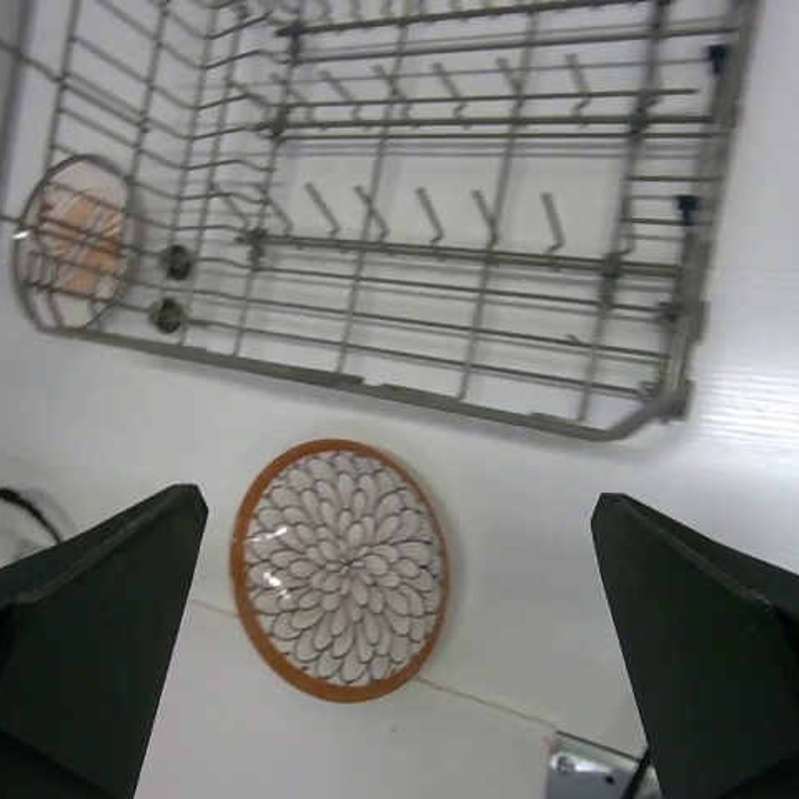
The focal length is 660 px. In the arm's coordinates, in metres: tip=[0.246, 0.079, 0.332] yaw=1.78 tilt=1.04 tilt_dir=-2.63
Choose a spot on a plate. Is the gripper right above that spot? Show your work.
Plate: pixel (338, 556)
Going straight down, the gripper lands at: (623, 485)
Gap right in the picture ~ -0.231 m
Gap up in the picture ~ -0.058 m
Picture right, in the arm's axes = (cos(yaw), sin(yaw)) = (cos(1.78), sin(1.78)) = (-0.208, 0.978)
Picture up, in the arm's axes = (-sin(yaw), cos(yaw)) = (-0.978, -0.208)
Move = gap right * picture right + gap up * picture up = -0.231 * (-0.208, 0.978) + (-0.058) * (-0.978, -0.208) = (0.105, -0.214) m
Target = tip + move = (0.246, 0.079) + (0.105, -0.214) = (0.351, -0.135) m
Distance to move = sqrt(0.105**2 + (-0.214)**2) = 0.238 m
Lined up (within 0.02 m)? 0.238 >= 0.02, so no
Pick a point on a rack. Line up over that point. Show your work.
Rack: pixel (438, 203)
Going straight down, the gripper lands at: (623, 485)
Gap right in the picture ~ -0.129 m
Gap up in the picture ~ 0.224 m
Picture right, in the arm's axes = (cos(yaw), sin(yaw)) = (cos(1.78), sin(1.78)) = (-0.208, 0.978)
Picture up, in the arm's axes = (-sin(yaw), cos(yaw)) = (-0.978, -0.208)
Move = gap right * picture right + gap up * picture up = -0.129 * (-0.208, 0.978) + 0.224 * (-0.978, -0.208) = (-0.192, -0.173) m
Target = tip + move = (0.246, 0.079) + (-0.192, -0.173) = (0.054, -0.094) m
Distance to move = sqrt((-0.192)**2 + (-0.173)**2) = 0.258 m
Already lined up (within 0.02 m)? 0.258 >= 0.02, so no
